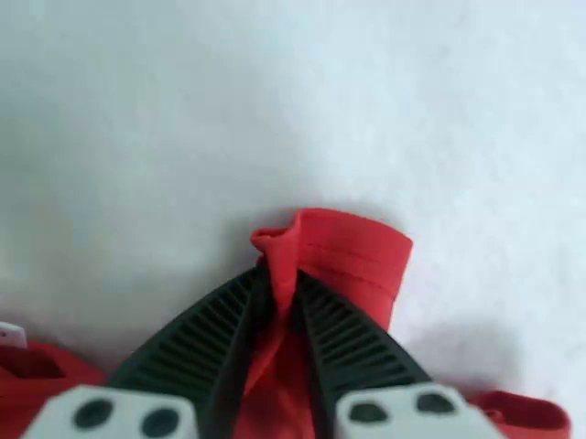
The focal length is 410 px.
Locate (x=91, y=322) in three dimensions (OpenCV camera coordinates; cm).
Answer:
(-7.1, 3.5, 14.1)

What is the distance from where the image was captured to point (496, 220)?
0.123 meters

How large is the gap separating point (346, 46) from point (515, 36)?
0.143ft

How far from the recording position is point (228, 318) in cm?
10.7

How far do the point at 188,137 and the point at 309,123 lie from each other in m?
0.035

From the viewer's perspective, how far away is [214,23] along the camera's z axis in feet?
0.357

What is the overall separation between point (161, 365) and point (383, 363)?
49 millimetres

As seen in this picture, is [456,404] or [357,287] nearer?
[456,404]

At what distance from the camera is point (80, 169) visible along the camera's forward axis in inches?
4.83

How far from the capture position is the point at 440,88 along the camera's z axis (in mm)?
112

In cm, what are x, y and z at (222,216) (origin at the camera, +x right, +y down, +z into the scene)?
(-2.4, -0.1, 12.6)

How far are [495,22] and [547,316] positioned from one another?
0.089 m

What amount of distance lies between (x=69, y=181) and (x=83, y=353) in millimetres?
62

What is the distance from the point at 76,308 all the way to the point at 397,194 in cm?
11.2

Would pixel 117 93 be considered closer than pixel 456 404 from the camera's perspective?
No

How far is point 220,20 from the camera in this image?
0.109 meters

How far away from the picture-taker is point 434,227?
125 millimetres

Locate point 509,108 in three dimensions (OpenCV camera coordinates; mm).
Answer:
(57, -30, 113)

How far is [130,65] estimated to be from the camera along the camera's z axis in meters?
0.113

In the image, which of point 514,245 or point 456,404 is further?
point 514,245

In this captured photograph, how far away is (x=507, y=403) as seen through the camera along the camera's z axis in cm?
12.8
